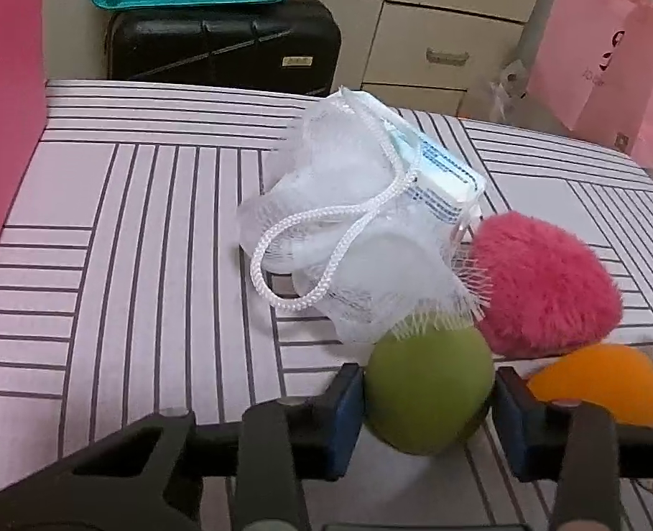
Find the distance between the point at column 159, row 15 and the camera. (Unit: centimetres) 68.0cm
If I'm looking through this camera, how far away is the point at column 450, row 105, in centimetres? 117.9cm
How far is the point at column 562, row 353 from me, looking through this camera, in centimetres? 19.1cm
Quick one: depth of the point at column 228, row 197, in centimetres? 23.1cm
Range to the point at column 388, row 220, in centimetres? 16.1cm
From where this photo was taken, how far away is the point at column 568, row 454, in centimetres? 7.9cm
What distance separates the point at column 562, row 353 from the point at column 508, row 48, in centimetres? 109.5cm
